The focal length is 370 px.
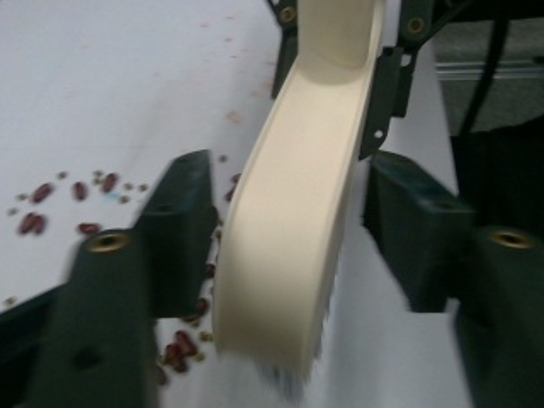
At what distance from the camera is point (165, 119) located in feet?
0.970

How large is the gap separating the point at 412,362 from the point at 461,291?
4.58 inches

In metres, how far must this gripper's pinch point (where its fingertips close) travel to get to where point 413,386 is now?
0.127

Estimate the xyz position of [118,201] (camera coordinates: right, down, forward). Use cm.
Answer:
(-10.8, -0.2, 25.7)

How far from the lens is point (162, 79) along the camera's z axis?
0.326 metres

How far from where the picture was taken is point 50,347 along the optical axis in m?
0.053

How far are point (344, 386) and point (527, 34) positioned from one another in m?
1.461

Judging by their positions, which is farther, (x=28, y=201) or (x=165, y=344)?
(x=28, y=201)

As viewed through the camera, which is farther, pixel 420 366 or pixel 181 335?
pixel 181 335

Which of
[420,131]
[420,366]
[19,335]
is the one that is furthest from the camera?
[420,131]

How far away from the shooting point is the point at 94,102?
1.054ft

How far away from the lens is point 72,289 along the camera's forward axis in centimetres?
6.3

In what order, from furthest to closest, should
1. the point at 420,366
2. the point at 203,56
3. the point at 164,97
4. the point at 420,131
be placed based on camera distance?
the point at 203,56 → the point at 164,97 → the point at 420,131 → the point at 420,366

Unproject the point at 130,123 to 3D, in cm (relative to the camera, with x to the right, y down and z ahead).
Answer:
(-11.6, -6.6, 30.0)

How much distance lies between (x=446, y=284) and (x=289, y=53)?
0.115 metres

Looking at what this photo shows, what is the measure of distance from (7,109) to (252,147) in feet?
0.800

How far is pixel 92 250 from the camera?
0.242 feet

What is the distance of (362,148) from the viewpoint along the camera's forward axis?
0.145 meters

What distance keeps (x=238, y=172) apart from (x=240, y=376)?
0.129 metres

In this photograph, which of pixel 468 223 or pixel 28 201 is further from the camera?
pixel 28 201

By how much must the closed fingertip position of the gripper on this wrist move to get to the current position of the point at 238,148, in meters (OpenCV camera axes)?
(-0.028, -0.035, 0.159)

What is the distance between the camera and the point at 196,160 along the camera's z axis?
105 mm

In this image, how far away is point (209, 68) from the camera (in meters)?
0.323

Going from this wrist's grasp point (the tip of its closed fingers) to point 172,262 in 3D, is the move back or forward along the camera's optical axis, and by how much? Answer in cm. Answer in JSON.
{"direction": "back", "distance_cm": 2.5}

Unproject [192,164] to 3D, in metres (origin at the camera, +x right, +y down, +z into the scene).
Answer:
(-0.022, -0.011, 0.103)

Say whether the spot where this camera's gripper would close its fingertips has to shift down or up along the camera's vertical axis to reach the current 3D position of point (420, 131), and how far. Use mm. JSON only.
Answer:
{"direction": "up", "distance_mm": 45}

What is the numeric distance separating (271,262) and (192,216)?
25mm
